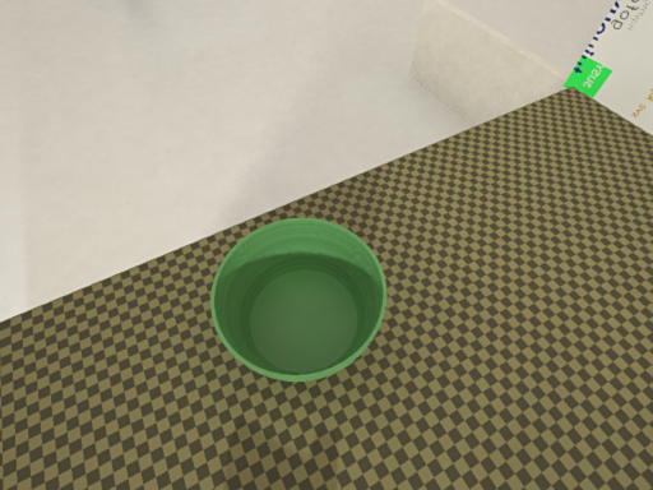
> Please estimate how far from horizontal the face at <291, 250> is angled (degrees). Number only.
74
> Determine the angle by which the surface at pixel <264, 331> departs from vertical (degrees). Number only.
90
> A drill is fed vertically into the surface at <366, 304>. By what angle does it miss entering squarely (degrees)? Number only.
73
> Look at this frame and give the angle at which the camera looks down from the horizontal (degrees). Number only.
57
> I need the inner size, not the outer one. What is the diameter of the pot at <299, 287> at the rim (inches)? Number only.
5
